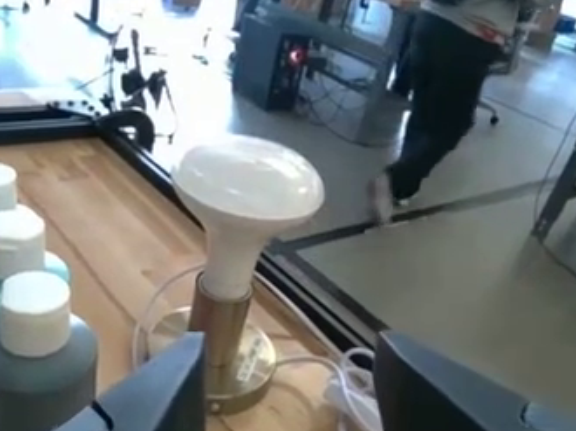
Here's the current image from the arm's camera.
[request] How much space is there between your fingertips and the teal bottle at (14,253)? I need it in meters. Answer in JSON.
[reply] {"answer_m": 0.179}
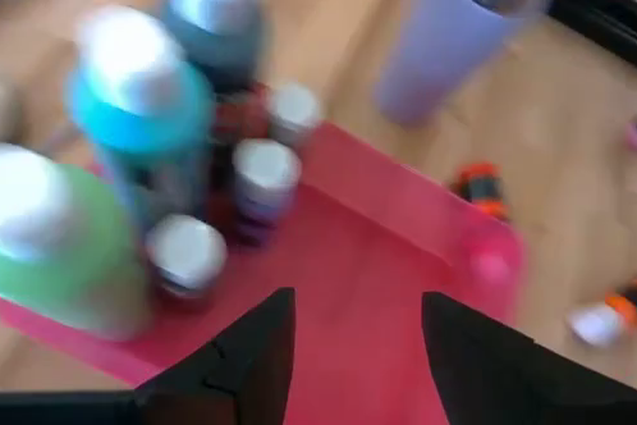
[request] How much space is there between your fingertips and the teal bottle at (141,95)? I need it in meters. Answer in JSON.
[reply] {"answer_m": 0.103}
